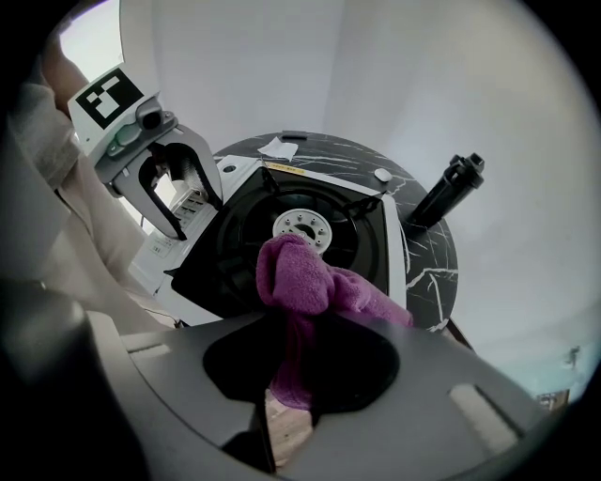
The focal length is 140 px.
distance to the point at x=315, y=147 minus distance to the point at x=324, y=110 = -332 millimeters
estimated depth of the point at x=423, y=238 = 290 millimeters
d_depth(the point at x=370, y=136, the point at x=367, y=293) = 594 millimeters
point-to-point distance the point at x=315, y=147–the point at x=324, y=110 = 671 millimeters
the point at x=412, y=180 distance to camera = 440 millimeters
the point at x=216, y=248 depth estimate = 137 millimeters
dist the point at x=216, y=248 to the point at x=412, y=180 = 641 millimeters
